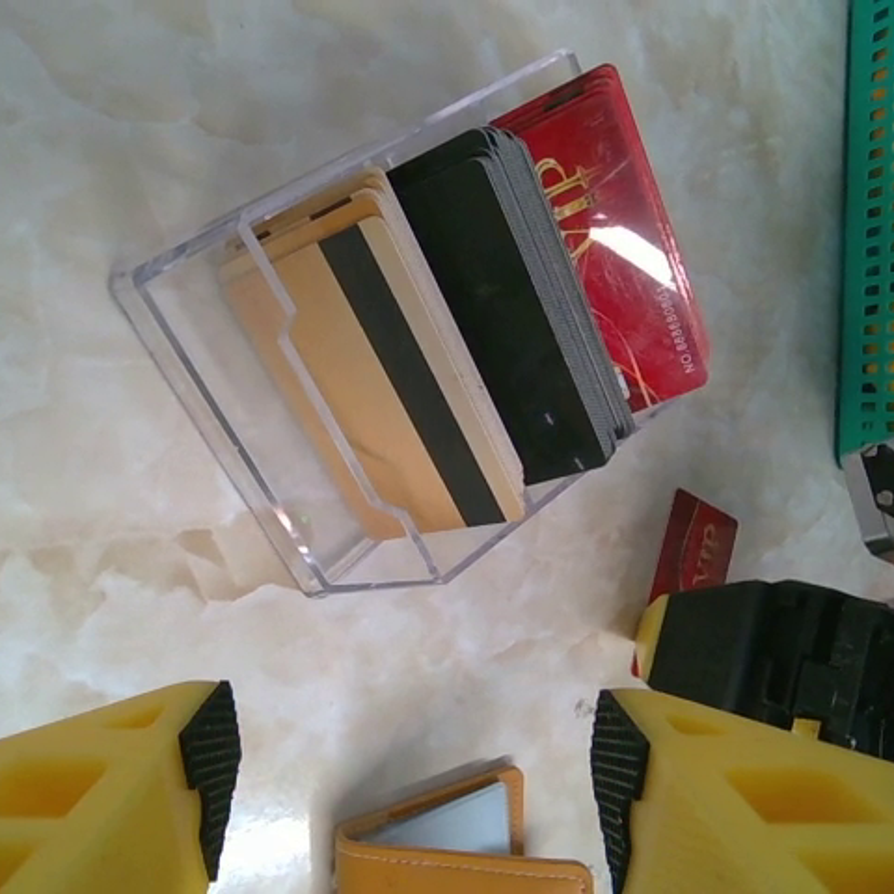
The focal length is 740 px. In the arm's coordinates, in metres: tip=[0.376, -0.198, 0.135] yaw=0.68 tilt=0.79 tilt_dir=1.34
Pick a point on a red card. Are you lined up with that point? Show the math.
Red card: pixel (582, 138)
Spot straight below the gripper: (125, 585)
Gap right in the picture ≈ 0.092 m
Gap up in the picture ≈ 0.115 m
Picture right, in the arm's axes = (cos(yaw), sin(yaw)) = (cos(0.68), sin(0.68)) = (0.778, 0.629)
Picture up, in the arm's axes = (-sin(yaw), cos(yaw)) = (-0.629, 0.778)
Move = gap right · picture right + gap up · picture up = 0.092 · (0.778, 0.629) + 0.115 · (-0.629, 0.778) = (-0.001, 0.147) m
New position = tip + move = (0.376, -0.198) + (-0.001, 0.147) = (0.375, -0.051) m
Length of the move = √((-0.001)² + 0.147²) = 0.147 m
Lined up (within 0.02 m)? 0.147 ≥ 0.02, so no
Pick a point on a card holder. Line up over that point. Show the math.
Card holder: pixel (371, 866)
Spot straight below the gripper: (125, 585)
Gap right in the picture ≈ 0.065 m
Gap up in the picture ≈ -0.087 m
Picture right, in the arm's axes = (cos(yaw), sin(yaw)) = (cos(0.68), sin(0.68)) = (0.778, 0.629)
Picture up, in the arm's axes = (-sin(yaw), cos(yaw)) = (-0.629, 0.778)
Move = gap right · picture right + gap up · picture up = 0.065 · (0.778, 0.629) + (-0.087) · (-0.629, 0.778) = (0.105, -0.027) m
New position = tip + move = (0.376, -0.198) + (0.105, -0.027) = (0.481, -0.225) m
Length of the move = √(0.105² + (-0.027)²) = 0.108 m
Already lined up (within 0.02 m)? 0.108 ≥ 0.02, so no
